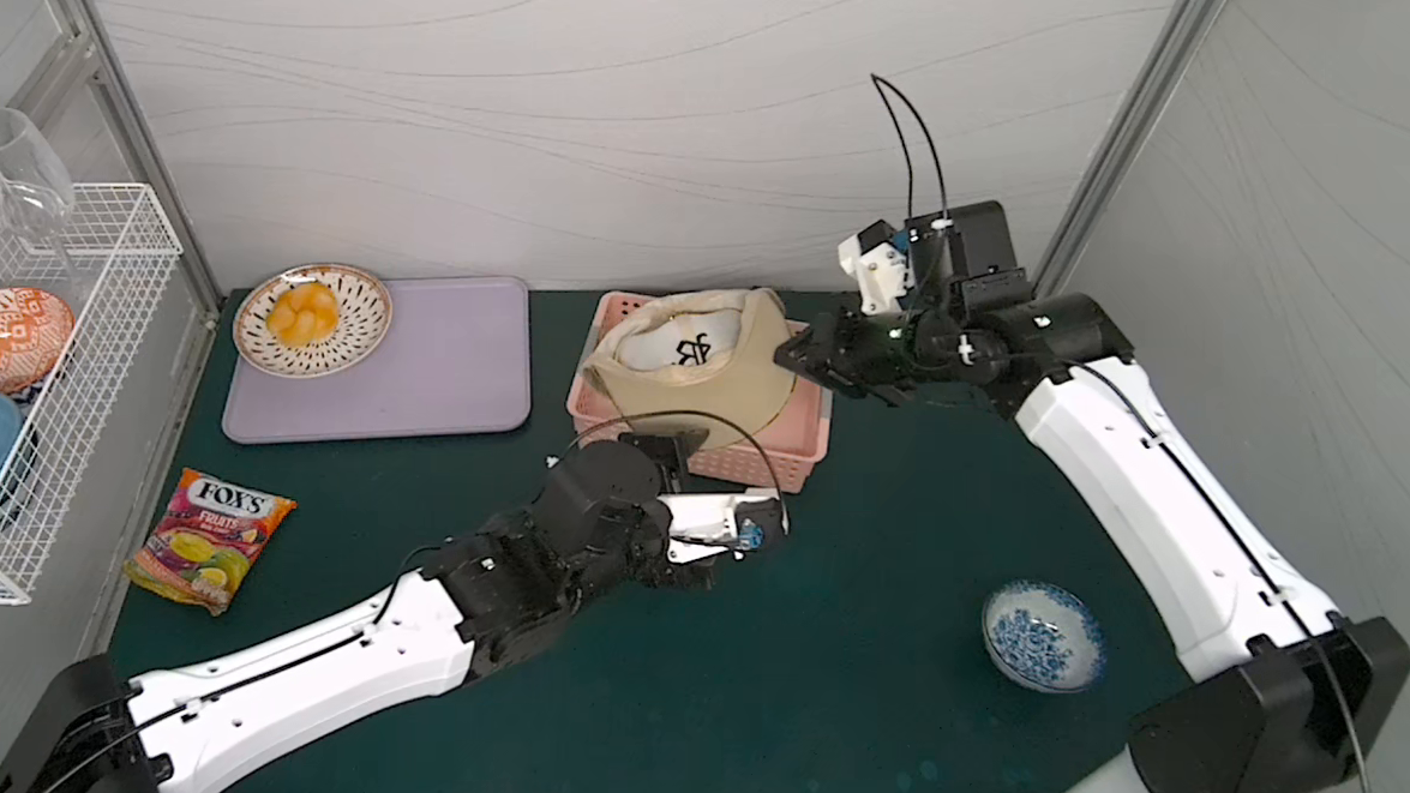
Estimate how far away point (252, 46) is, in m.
0.986
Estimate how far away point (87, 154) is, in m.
0.990
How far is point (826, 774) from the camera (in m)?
0.835
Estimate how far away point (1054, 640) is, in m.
0.902
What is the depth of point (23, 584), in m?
0.599
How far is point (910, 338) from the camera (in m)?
0.652
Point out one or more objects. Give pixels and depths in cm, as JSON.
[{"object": "orange patterned bowl", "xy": [7, 338], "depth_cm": 72.6}, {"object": "clear glass cup", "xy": [28, 192], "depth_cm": 70.0}, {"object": "Fox's candy bag", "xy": [213, 526], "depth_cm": 98.2}, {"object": "patterned plate with yellow food", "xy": [299, 320], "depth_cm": 115.5}]
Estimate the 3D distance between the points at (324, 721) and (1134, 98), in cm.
108.1
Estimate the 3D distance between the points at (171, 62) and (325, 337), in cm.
36.9
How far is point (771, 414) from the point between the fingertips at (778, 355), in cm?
6.0
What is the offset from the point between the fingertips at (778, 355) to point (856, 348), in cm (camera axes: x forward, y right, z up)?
-10.1, 4.0, 0.4
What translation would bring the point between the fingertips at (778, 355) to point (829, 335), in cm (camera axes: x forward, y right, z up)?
-10.8, 1.7, 1.4
